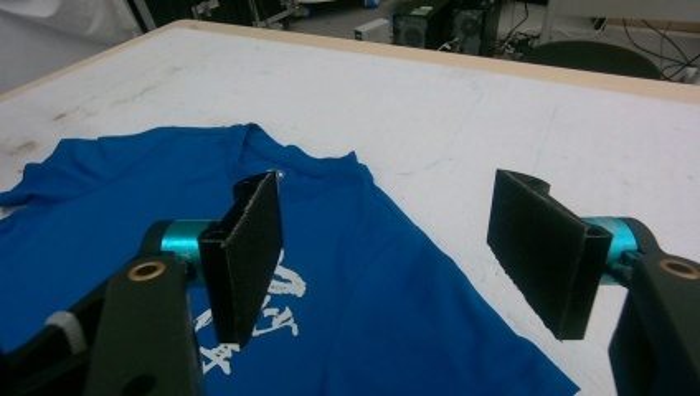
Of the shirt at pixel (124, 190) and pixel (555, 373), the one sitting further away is the shirt at pixel (124, 190).
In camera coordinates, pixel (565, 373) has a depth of 18 centimeters.
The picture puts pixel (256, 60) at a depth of 51 centimeters.
